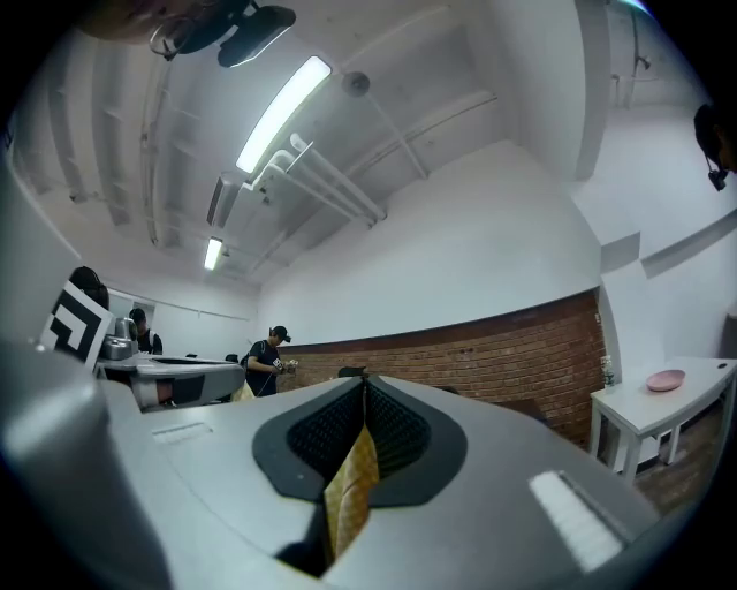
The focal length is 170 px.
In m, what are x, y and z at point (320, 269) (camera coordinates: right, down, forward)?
(-0.731, -0.351, 2.639)

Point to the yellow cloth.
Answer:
[351, 491]

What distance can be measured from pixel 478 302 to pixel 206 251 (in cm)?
388.4

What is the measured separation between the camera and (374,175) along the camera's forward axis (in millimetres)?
1802

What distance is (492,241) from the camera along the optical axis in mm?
1216

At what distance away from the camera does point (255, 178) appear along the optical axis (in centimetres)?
151.4

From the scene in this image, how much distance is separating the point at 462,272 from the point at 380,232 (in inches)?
42.62

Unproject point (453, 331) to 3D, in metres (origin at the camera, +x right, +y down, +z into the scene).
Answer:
(0.738, 0.343, 1.397)

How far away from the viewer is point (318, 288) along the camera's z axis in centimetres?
255.9

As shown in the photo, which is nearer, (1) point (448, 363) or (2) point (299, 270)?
(1) point (448, 363)

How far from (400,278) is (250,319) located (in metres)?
4.13

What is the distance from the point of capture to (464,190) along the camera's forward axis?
1.44 metres

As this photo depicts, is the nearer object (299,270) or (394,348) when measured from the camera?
(394,348)

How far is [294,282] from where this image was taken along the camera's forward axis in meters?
3.10

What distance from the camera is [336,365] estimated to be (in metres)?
2.15

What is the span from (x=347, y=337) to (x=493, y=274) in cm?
159.6

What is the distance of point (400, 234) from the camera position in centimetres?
182.5

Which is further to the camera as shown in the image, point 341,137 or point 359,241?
point 359,241
